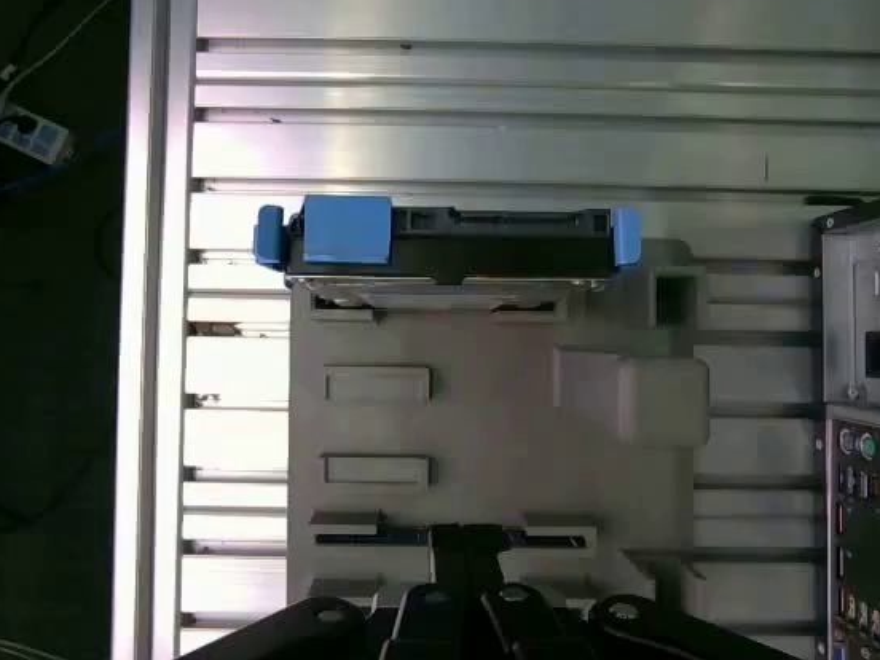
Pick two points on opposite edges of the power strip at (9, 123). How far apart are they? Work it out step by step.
Physical span ≈ 7.3 cm
Edges: (1, 141), (18, 105)
Span in pixels = √((18 - 1)² + (141 - 105)²) = 40 px
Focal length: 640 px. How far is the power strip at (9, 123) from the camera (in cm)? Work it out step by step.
Depth = focal length × physical span / span in pixels = 640 × 7.3 / 40 = 116.8 cm
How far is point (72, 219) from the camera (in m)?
1.165
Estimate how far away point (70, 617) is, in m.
1.149
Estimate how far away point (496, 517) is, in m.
0.334
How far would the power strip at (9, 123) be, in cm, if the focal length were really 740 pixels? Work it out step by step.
Depth = focal length × physical span / span in pixels = 740 × 7.3 / 40 = 135.1 cm
